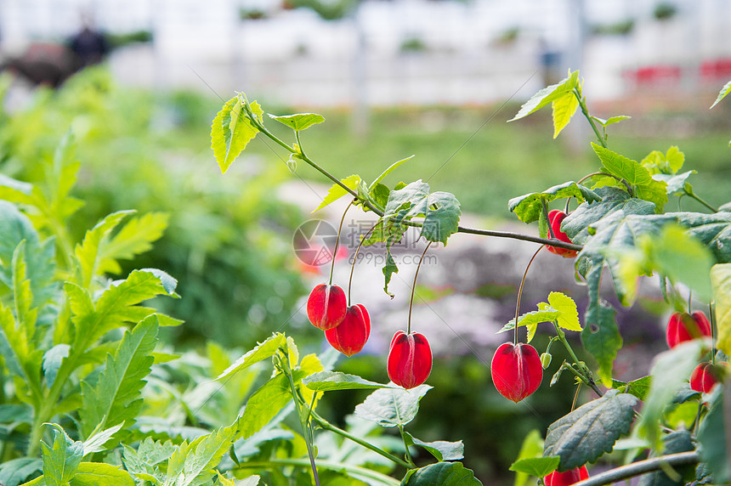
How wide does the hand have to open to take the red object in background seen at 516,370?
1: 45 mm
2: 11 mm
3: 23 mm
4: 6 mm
3: 23 mm
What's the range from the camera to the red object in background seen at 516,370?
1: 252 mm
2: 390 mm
2: 390 mm
